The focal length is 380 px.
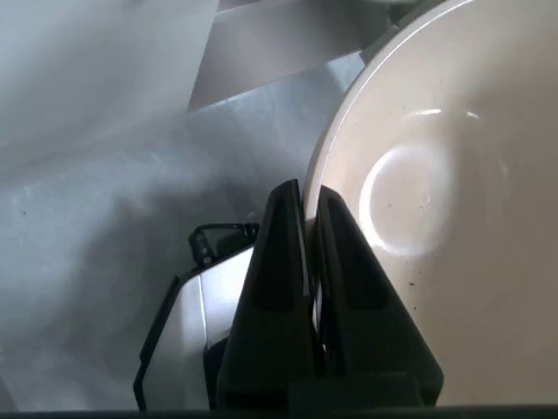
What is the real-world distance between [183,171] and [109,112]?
316 mm

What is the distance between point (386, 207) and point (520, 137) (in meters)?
0.060

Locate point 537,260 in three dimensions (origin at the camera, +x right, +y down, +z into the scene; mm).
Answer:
(107, 21, 155)

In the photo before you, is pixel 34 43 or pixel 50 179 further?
pixel 50 179

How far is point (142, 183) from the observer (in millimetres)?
677

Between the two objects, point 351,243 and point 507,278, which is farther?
point 507,278

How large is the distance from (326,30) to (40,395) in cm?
80.8

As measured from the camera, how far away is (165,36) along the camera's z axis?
28.1 cm

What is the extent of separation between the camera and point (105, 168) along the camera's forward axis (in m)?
0.645

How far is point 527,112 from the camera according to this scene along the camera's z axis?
0.147 metres

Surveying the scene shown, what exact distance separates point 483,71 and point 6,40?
231 millimetres

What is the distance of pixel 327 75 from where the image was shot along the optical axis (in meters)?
0.797

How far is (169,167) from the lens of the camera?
69.2cm

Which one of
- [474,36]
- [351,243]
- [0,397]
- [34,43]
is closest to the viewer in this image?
[351,243]

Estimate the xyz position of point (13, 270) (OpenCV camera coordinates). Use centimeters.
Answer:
(-43.1, 9.9, 60.3)

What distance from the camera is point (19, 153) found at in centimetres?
38.5

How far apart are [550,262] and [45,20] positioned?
0.267 meters

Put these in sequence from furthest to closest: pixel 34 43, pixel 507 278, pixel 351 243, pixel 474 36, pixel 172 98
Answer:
pixel 172 98, pixel 34 43, pixel 507 278, pixel 474 36, pixel 351 243

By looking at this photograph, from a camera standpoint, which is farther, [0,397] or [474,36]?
[0,397]

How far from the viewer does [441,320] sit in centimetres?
15.6

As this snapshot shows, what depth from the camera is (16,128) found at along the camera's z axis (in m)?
0.318

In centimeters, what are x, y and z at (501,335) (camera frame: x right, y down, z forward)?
(9.1, 5.1, 15.2)

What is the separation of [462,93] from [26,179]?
55.5cm
